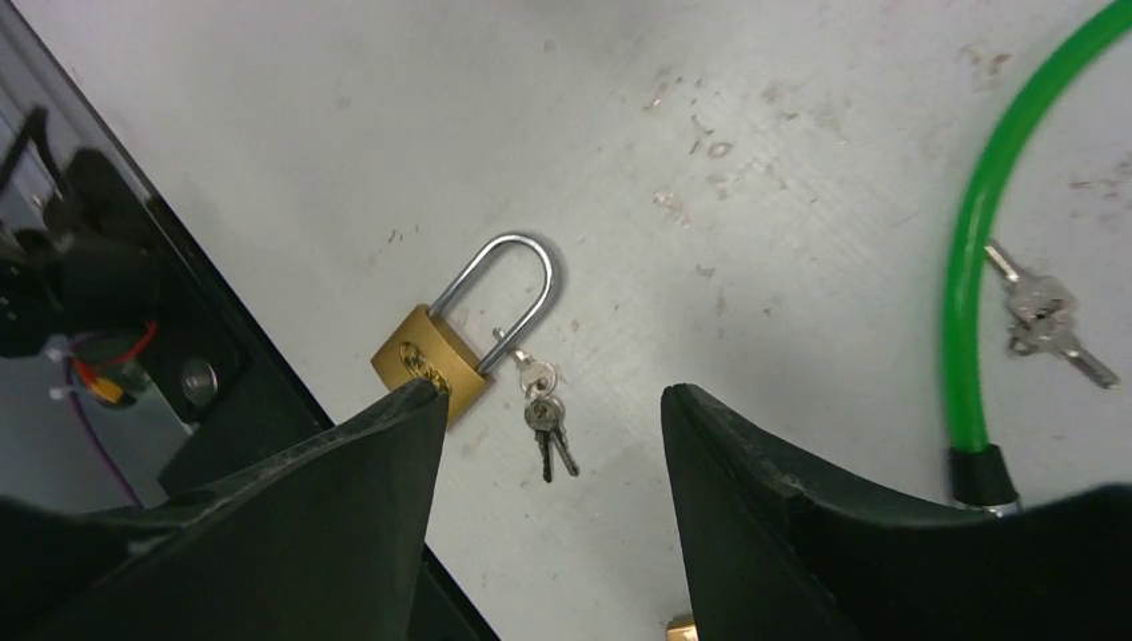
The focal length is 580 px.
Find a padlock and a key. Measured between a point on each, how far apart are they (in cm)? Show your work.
Padlock: pixel (426, 353), depth ≈ 30.5 cm
Key: pixel (535, 370), depth ≈ 29.9 cm
Difference in the image plane ≈ 5.8 cm
Depth difference = 30.5 − 29.9 = 0.6 cm
Distance = √(difference in the image plane² + depth difference²) = √(5.8² + 0.6²) = 5.8 cm
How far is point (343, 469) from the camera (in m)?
0.087
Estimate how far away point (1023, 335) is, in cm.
22.6
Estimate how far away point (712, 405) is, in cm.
12.0
